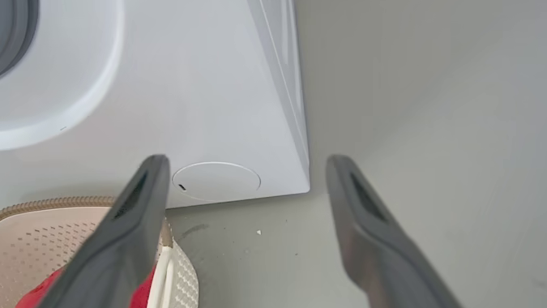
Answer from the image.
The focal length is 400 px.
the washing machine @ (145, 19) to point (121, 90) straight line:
9 cm
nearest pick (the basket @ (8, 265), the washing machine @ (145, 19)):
The washing machine
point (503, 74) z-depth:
63 cm
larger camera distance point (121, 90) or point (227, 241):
Point (227, 241)
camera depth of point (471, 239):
51 cm
